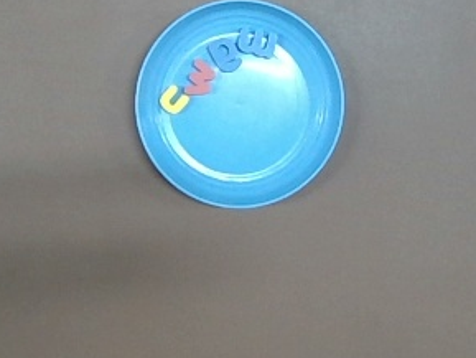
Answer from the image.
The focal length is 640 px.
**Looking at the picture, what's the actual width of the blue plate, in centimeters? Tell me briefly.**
To fit around the blue plate, the fingers should spread 19.6 cm.

